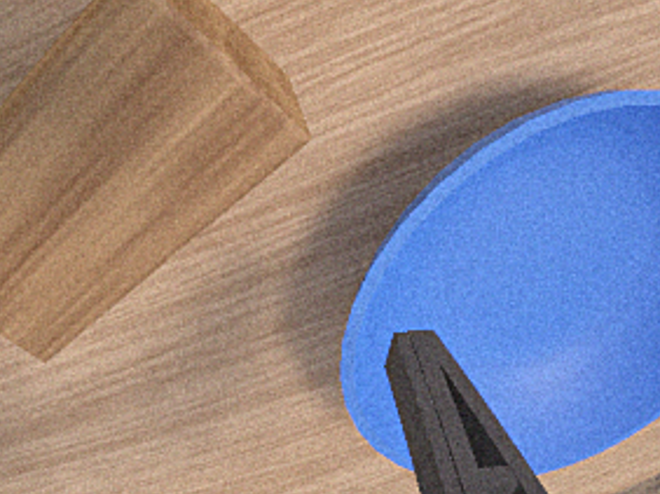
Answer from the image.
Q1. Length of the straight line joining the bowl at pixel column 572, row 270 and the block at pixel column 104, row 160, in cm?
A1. 12.6 centimeters

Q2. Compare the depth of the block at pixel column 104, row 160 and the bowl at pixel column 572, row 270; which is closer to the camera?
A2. the block

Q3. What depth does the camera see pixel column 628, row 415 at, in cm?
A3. 17.9 centimeters

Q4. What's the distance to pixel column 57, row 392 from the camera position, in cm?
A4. 17.2 centimeters

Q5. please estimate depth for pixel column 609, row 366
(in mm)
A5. 183 millimeters

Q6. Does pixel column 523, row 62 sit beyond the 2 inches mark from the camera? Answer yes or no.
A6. yes

